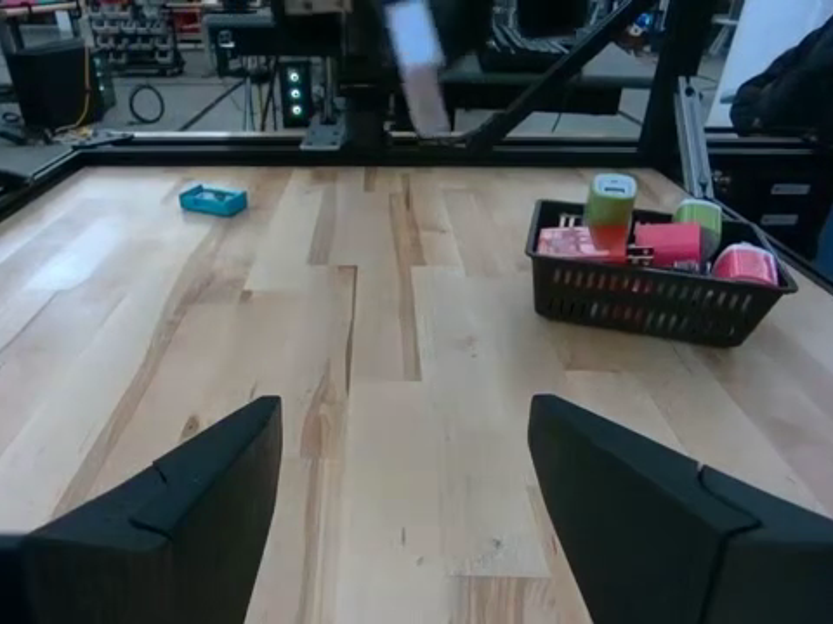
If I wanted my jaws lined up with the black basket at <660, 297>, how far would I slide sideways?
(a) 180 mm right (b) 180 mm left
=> a
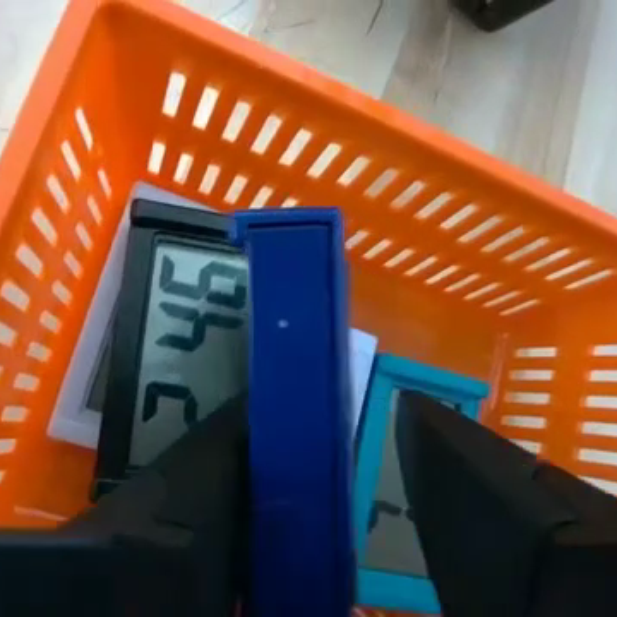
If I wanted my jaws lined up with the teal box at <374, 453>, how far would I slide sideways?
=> 12 mm right
